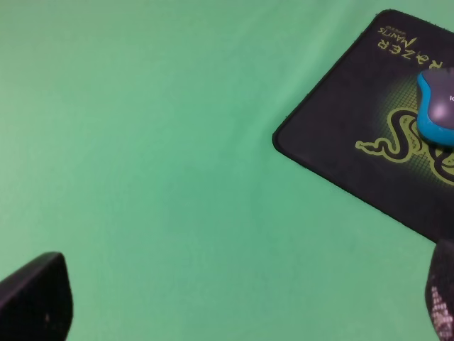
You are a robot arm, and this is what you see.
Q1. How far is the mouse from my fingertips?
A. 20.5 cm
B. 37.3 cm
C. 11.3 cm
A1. B. 37.3 cm

